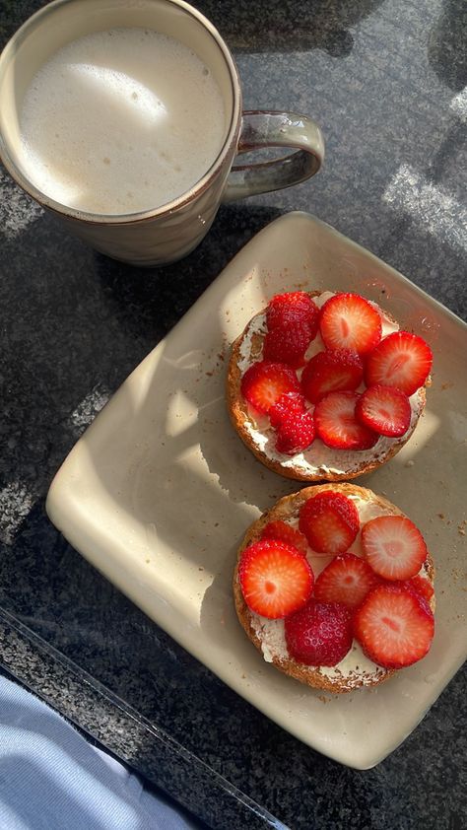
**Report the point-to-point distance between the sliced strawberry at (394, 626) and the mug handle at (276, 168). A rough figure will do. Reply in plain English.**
A straight line from the sliced strawberry at (394, 626) to the mug handle at (276, 168) would be 19 cm long.

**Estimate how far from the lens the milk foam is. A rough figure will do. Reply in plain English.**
The milk foam appears at a camera distance of 45 cm.

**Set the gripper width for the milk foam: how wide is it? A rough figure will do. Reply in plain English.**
A gripper closing on the milk foam needs an opening of about 8 cm.

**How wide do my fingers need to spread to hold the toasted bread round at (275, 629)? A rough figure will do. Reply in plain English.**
Side to side, the width of the toasted bread round at (275, 629) is about 8 cm.

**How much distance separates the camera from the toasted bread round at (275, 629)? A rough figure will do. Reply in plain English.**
Relative to the camera, the toasted bread round at (275, 629) sits at a depth of 51 cm.

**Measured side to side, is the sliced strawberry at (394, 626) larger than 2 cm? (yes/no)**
Yes

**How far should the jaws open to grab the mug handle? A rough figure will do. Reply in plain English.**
The real width of the mug handle is roughly 3 cm.

